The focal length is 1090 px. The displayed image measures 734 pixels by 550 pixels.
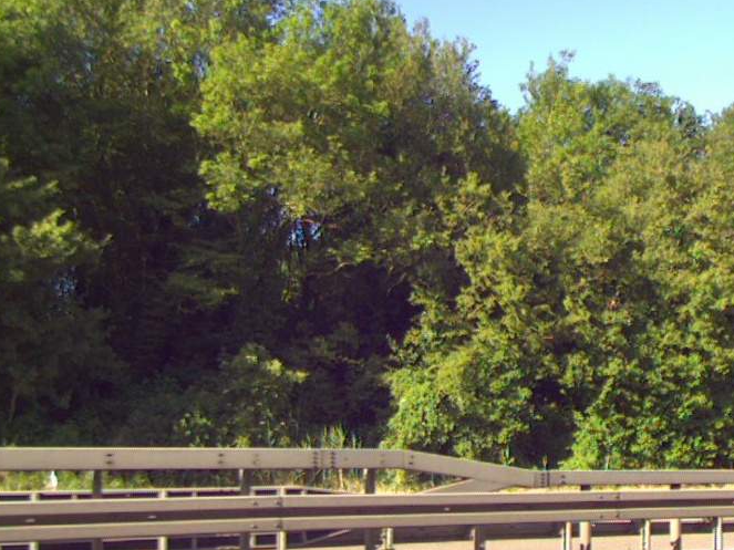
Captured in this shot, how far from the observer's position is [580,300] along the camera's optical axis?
3331 centimetres

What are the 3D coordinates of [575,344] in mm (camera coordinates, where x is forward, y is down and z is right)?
(37319, 2320, 7147)

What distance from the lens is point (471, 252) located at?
36.7 m

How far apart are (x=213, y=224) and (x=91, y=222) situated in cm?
354

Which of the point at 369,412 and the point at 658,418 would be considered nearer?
the point at 658,418

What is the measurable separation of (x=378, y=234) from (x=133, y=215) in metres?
7.46

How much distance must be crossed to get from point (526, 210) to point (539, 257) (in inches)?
57.7

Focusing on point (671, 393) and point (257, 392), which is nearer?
point (257, 392)

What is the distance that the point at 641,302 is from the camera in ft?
123

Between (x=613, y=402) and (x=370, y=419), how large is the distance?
856 cm

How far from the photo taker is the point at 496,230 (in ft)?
110

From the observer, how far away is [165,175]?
117 feet

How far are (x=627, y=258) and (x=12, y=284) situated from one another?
64.2ft

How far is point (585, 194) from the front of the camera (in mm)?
37389

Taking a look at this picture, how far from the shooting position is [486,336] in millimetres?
31970

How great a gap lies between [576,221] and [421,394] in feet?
27.1

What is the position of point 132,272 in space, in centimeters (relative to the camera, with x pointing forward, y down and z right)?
(3338, -1, -709)

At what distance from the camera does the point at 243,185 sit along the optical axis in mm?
28652

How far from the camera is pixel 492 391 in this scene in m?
32.1

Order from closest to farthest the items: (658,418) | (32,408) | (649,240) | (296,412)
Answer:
(32,408) < (296,412) < (658,418) < (649,240)

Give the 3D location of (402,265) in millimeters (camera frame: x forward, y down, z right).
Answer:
(36763, -267, 1183)

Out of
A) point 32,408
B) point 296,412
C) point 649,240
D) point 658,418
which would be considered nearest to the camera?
point 32,408

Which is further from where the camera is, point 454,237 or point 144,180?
point 144,180
